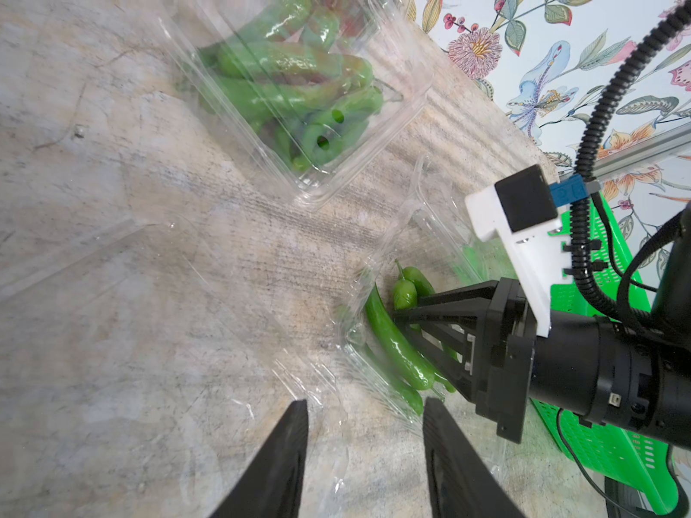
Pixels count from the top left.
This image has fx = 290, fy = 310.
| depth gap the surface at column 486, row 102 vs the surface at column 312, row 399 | 12.0 inches |
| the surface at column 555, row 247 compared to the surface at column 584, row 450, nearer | the surface at column 555, row 247 |
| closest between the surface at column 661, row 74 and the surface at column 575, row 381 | the surface at column 575, row 381 |
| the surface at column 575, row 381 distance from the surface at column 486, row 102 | 19.6 inches |
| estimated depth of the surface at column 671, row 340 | 5.2 inches |
